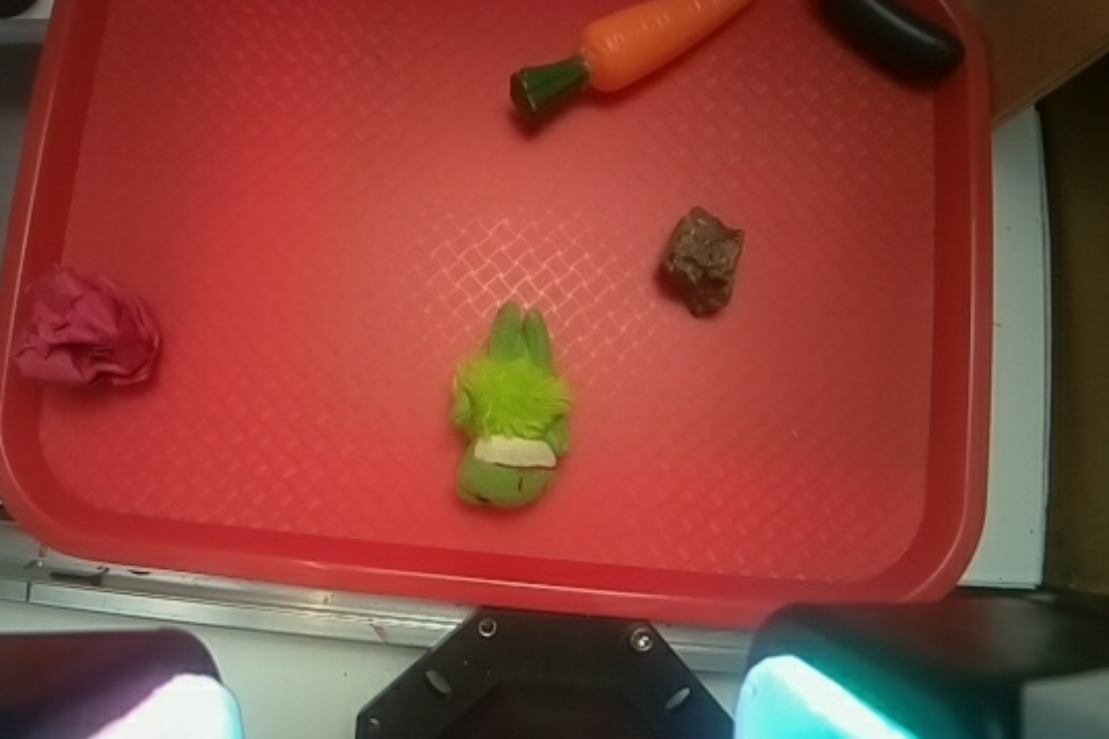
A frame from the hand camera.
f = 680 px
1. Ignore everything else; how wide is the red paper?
Around 2.0 in.
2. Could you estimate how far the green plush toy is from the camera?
Around 10.4 in.
